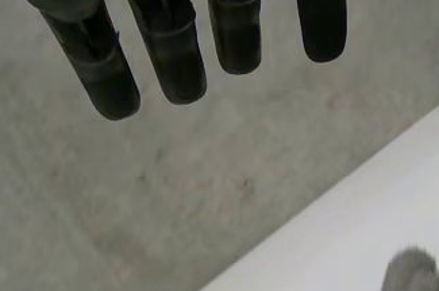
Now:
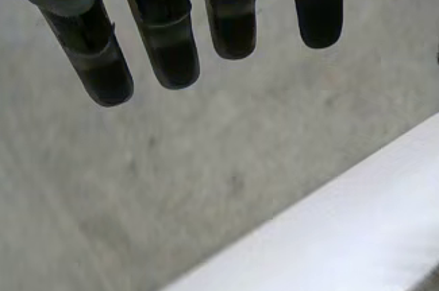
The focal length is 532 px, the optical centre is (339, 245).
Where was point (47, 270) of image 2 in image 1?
[65, 290]
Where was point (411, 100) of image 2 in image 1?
[409, 97]
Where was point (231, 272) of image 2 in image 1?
[254, 276]
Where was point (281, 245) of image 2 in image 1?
[303, 244]
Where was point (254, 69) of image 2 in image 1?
[255, 74]
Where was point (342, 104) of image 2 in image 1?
[343, 104]
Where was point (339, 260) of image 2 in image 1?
[370, 247]
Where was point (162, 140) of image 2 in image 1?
[170, 150]
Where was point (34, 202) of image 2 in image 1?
[46, 221]
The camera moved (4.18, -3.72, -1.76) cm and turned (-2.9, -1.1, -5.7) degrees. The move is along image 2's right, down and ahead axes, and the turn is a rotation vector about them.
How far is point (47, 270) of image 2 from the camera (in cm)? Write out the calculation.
Same point in image 1: (65, 290)
Lens distortion: small
Corrected for the turn = (65, 290) rotated by (2.9, 1.1, 5.7) degrees = (76, 236)
Disparity in y = 236 - 270 = -34 px
Pixels from centre = 236 - 245 = -9 px
Depth = (focal length * move down - pixels from centre * move ahead) / disparity = (532 * (-3.72) - (-9) * (-1.76)) / (-34) = (-1979.04 - 15.84) / (-34) = -1994.88 / (-34) = 58.7 cm
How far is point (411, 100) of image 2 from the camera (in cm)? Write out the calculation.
Same point in image 1: (409, 97)
Lens distortion: small
Corrected for the turn = (409, 97) rotated by (2.9, 1.1, 5.7) degrees = (437, 75)
Disparity in x = 437 - 411 = 26 px
Pixels from centre = 437 - 339 = 98 px
Depth = (focal length * move right - pixels from centre * move ahead) / disparity = (532 * 4.18 - 98 * (-1.76)) / 26 = (2223.76 - (-172.48)) / 26 = 2396.24 / 26 = 92.2 cm
